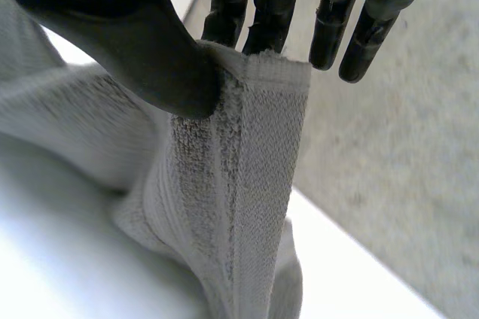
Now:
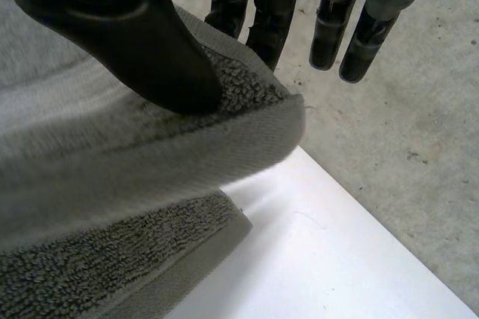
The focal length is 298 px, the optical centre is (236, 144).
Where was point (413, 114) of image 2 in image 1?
[460, 225]
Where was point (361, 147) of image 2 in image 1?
[420, 252]
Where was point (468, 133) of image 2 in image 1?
out of view
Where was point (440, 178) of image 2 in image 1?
out of view
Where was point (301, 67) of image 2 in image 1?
[359, 185]
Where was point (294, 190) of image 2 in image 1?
[368, 293]
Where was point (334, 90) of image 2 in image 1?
[389, 204]
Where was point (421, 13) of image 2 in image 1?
[450, 148]
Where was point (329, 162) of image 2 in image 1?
[393, 263]
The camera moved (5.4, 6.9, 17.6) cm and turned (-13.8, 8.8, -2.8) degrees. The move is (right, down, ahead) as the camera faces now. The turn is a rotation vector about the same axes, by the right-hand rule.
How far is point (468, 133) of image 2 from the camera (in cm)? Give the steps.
Same point in image 1: out of view, so can't triangulate
Depth by eye ~ 39.6 cm
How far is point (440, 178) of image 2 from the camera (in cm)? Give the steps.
Same point in image 1: out of view, so can't triangulate
Depth by eye ~ 41.5 cm
